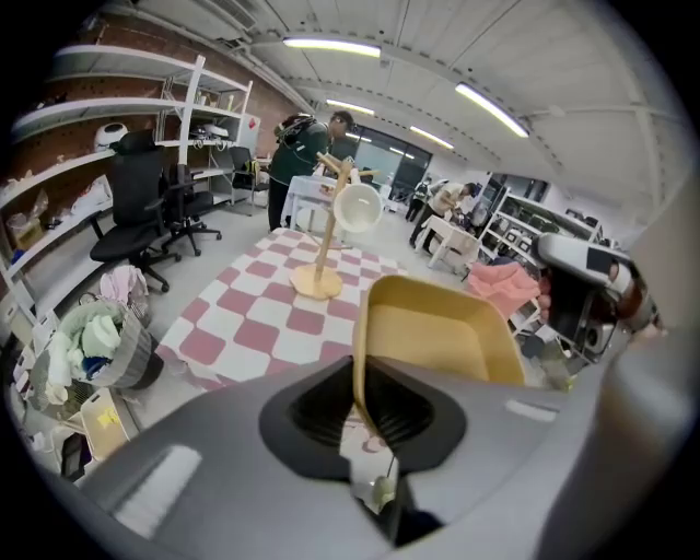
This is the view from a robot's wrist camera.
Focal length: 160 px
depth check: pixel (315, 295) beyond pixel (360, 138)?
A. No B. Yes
A.
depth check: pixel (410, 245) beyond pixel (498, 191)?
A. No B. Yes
A.
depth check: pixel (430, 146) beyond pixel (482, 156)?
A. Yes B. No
A.
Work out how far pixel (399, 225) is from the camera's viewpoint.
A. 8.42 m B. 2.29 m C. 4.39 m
C.
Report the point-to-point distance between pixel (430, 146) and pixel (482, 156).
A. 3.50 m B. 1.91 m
B.
